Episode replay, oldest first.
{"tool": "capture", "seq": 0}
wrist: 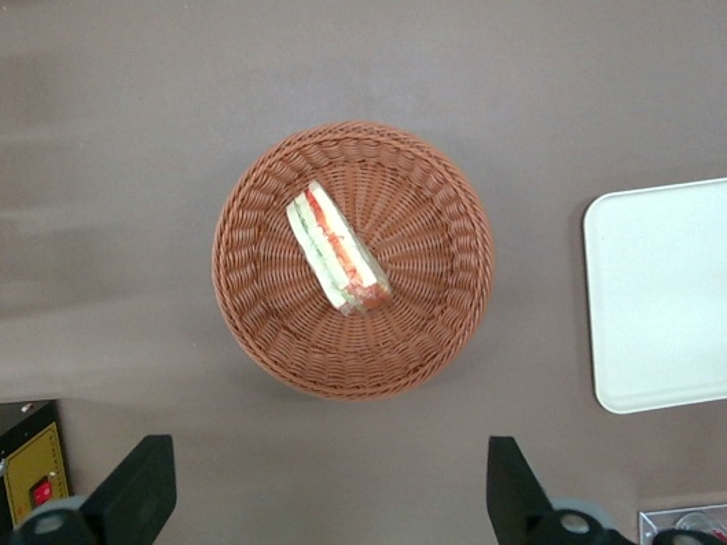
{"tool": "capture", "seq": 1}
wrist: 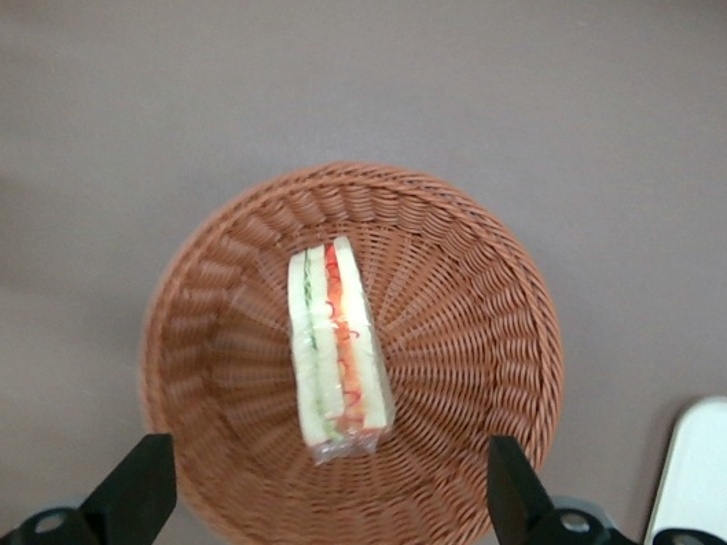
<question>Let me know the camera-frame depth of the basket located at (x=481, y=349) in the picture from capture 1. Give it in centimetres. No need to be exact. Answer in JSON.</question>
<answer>{"value_cm": 41}</answer>
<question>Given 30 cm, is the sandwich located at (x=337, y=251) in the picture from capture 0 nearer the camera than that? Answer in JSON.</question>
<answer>{"value": false}</answer>
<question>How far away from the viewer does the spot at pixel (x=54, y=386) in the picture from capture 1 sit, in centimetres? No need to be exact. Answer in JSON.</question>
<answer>{"value_cm": 42}</answer>
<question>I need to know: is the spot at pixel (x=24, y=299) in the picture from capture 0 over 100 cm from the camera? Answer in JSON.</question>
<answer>{"value": false}</answer>
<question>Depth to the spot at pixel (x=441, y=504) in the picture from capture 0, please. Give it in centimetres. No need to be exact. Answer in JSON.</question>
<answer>{"value_cm": 66}</answer>
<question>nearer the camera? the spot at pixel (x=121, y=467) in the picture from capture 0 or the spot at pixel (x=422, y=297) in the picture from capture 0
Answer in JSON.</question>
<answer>{"value": "spot at pixel (x=121, y=467) in the picture from capture 0"}</answer>
